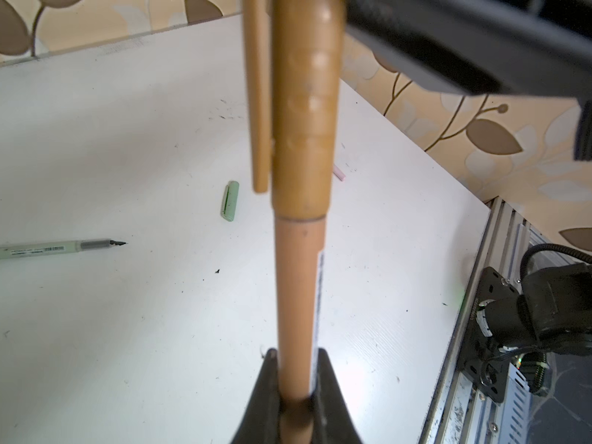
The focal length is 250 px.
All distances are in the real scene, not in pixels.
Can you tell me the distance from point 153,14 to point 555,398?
889mm

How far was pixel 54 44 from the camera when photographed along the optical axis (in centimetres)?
38.4

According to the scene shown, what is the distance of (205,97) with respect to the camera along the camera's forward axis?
42.4cm

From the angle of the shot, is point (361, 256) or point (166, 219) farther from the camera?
point (361, 256)

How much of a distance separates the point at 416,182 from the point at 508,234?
8.86 inches

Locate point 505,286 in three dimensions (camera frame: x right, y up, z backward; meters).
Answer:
(0.363, -0.104, -0.426)

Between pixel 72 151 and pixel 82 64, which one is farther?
pixel 82 64

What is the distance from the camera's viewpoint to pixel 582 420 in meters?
0.357

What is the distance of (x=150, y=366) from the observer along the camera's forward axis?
242 millimetres

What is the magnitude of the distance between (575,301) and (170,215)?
0.491 metres

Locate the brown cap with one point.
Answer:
(303, 115)

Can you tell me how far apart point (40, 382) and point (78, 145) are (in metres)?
0.254

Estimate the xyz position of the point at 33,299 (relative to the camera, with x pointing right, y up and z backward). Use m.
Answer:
(-0.253, -0.070, -0.238)

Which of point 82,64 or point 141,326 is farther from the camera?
point 82,64

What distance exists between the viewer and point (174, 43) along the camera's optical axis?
1.510 feet

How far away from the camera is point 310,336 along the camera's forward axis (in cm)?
6.2

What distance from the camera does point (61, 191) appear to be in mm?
289

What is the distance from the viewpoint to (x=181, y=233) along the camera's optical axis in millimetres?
309
